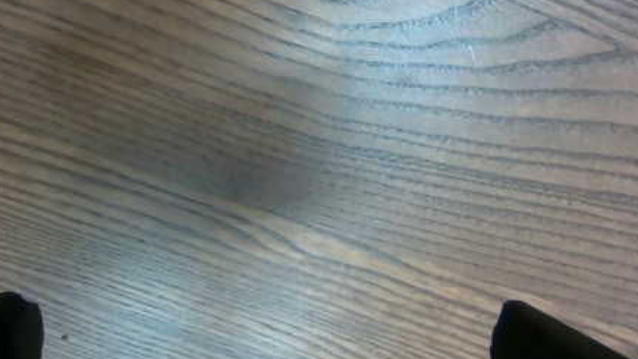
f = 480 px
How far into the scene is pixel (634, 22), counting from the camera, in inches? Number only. 8.4
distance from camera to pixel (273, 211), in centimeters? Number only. 21.9
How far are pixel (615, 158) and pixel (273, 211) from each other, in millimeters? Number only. 157
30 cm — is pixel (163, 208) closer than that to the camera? Yes
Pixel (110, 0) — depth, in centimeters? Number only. 18.2
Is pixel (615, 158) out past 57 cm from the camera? No
